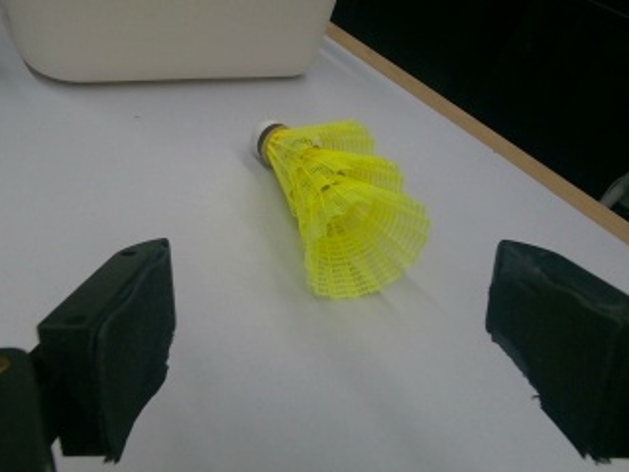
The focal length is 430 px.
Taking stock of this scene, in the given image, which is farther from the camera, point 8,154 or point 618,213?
point 618,213

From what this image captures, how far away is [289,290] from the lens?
0.22 meters

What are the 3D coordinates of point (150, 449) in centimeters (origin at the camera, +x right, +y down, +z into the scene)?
(-5.7, 7.4, 14.5)

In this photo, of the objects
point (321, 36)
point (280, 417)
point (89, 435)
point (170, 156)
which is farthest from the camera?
point (321, 36)

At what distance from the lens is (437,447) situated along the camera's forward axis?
180 mm

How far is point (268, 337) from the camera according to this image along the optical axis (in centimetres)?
19.2

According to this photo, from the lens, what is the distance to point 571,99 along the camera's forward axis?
4.608 feet

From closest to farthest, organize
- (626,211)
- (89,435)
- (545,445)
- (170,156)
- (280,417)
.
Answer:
(89,435) → (280,417) → (545,445) → (170,156) → (626,211)

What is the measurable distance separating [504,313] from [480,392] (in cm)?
13.6

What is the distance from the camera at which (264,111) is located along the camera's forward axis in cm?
34.0

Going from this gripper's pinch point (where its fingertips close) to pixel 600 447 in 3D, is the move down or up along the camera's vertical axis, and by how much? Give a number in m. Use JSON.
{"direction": "down", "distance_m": 0.027}

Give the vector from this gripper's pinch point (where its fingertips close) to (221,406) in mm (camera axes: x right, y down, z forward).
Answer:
(-40, 59, 51)

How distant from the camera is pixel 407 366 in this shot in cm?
20.5

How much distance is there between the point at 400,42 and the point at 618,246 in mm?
1264

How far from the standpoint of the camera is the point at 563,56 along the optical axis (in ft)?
4.37

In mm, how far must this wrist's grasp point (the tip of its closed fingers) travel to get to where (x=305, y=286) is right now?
110

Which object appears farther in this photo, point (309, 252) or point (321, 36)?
point (321, 36)

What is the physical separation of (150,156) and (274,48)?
15.9 cm

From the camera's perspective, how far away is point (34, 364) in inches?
2.36

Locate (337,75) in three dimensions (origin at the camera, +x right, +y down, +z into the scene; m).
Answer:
(0.023, -0.164, 0.439)

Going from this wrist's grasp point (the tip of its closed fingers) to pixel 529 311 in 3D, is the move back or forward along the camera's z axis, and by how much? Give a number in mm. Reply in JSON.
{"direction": "back", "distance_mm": 30}

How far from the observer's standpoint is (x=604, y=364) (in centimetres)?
6.7

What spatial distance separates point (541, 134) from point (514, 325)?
1.64 meters

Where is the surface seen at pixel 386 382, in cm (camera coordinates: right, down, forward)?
(3.2, 6.6, 19.4)

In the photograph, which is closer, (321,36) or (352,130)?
(352,130)

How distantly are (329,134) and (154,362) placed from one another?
188mm

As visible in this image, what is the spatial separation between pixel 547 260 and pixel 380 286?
152mm
